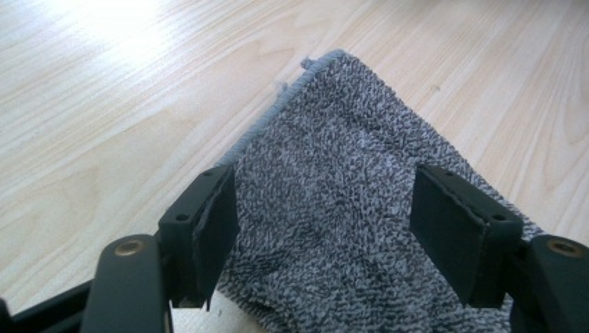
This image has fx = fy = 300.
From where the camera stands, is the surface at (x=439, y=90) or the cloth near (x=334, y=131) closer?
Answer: the cloth near (x=334, y=131)
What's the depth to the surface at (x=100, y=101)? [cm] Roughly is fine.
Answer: 17 centimeters
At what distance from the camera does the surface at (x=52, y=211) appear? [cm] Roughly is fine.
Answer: 14 centimeters
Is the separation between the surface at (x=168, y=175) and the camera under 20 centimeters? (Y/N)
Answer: Y
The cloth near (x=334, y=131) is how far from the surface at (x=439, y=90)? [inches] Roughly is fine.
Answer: 4 inches
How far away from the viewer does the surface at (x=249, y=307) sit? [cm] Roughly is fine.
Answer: 10 centimeters
